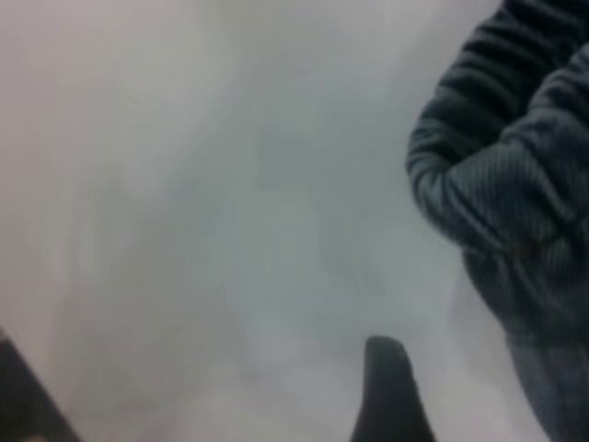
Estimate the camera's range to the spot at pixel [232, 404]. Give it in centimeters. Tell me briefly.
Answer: It's about 22.7cm away.
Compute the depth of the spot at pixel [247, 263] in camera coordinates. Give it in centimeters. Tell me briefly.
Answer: Depth: 21.0cm.
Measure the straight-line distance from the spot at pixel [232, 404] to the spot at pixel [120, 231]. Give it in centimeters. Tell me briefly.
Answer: Straight line: 9.3cm.
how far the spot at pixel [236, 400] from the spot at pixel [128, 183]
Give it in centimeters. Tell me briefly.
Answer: Around 10.3cm, point to point.
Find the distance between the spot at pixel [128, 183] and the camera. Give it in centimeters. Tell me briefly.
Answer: It's roughly 24.6cm from the lens.
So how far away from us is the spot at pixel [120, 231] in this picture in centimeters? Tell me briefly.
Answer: I'd say 25.5cm.
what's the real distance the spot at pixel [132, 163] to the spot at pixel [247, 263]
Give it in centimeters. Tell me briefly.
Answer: Best guess: 7.4cm.
